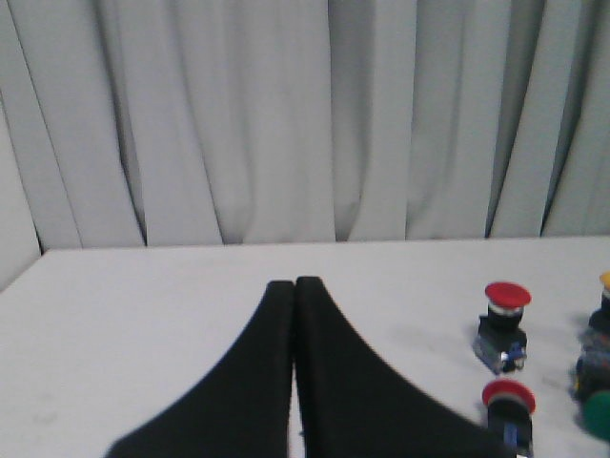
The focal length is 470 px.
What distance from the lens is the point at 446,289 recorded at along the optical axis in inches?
22.73

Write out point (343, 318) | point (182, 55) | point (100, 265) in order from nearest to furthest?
point (343, 318) → point (182, 55) → point (100, 265)

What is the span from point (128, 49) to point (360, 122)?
30.0 centimetres

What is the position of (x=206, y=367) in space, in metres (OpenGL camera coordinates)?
(-0.093, -0.148, -0.443)

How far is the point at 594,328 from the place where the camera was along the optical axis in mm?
465

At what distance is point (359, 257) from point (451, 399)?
0.866ft

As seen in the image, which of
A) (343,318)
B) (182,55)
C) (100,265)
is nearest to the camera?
(343,318)

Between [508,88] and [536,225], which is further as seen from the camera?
[536,225]

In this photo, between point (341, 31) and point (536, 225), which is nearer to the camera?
point (341, 31)

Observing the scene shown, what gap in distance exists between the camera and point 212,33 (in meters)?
0.58

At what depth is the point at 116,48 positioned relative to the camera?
589 millimetres

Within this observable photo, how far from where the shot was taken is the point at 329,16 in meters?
0.58

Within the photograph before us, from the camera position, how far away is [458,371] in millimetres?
446

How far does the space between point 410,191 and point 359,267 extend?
0.14 metres

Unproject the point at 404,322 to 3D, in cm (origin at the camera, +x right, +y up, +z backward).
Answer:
(10.9, -12.5, -51.9)

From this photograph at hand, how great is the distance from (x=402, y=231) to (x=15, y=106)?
0.54 metres

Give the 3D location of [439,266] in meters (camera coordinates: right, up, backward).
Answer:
(0.178, -0.075, -0.624)

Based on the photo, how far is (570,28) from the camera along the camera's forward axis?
0.56 metres

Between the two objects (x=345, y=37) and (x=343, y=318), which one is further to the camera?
(x=345, y=37)

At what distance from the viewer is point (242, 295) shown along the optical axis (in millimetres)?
560

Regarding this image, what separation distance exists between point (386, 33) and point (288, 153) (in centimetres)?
19.0

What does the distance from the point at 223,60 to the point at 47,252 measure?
0.38 meters

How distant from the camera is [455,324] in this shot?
0.51m
